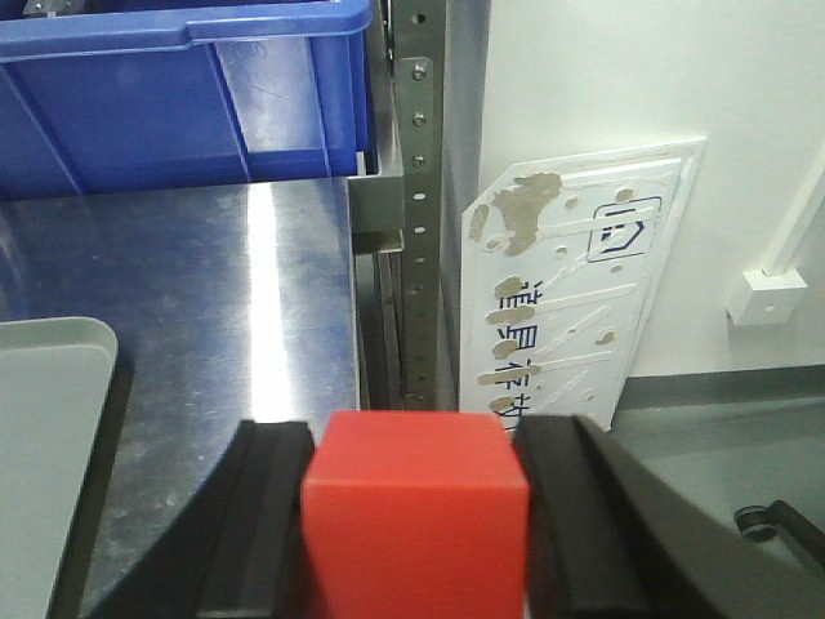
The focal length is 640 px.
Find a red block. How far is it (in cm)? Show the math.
Location: (415, 516)
Edges: (302, 514), (529, 514)
Size in the image = 529 - 302 = 227 px
True size ≈ 3.2 cm
Distance = focal length * true size / size in the image = 640 * 3.2 / 227 = 9.0 cm
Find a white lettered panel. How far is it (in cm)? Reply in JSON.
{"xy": [579, 285], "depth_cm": 92.0}
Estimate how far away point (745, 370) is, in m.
1.179
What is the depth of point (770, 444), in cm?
120.0
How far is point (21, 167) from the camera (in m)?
0.481
